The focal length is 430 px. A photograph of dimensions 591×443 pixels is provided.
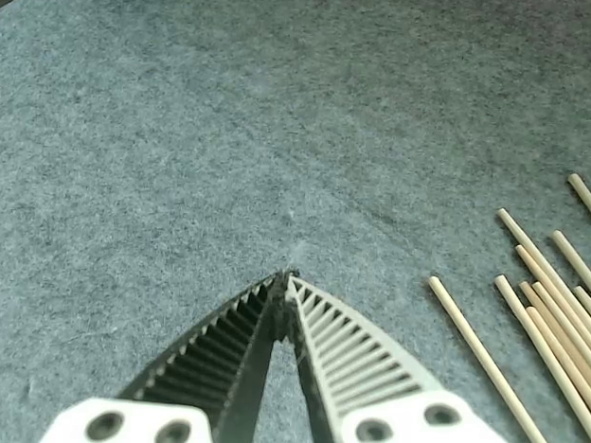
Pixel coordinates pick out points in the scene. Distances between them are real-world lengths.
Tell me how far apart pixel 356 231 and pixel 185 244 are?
0.318ft

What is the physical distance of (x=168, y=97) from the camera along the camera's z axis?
29.3cm

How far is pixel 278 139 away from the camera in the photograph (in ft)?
0.91

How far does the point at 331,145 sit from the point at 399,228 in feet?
0.23

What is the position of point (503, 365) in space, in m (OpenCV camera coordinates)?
(0.101, 0.070, 0.209)

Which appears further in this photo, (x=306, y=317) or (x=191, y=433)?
(x=306, y=317)

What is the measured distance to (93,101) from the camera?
29.0cm

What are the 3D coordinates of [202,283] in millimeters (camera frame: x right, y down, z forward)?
(-50, 33, 228)

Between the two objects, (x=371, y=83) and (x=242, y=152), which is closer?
(x=242, y=152)

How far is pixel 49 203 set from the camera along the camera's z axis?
0.823ft

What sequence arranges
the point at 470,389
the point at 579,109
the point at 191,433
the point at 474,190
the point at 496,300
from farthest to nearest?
the point at 579,109 > the point at 474,190 > the point at 496,300 > the point at 470,389 > the point at 191,433

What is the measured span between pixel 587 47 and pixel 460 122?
13.5 cm

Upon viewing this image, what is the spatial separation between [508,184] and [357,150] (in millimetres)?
93

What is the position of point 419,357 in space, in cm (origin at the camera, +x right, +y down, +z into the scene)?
(6.1, 6.7, 21.0)

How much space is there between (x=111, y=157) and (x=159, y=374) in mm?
213

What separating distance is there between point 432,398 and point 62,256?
0.22 meters

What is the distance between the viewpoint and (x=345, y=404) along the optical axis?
0.264 feet

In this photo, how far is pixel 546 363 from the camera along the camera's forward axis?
0.21m

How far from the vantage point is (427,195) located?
257mm

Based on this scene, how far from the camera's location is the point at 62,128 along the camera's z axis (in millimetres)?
278

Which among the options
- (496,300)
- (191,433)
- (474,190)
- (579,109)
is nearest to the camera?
(191,433)

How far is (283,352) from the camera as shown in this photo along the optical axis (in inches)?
8.30

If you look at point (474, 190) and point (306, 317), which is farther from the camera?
point (474, 190)
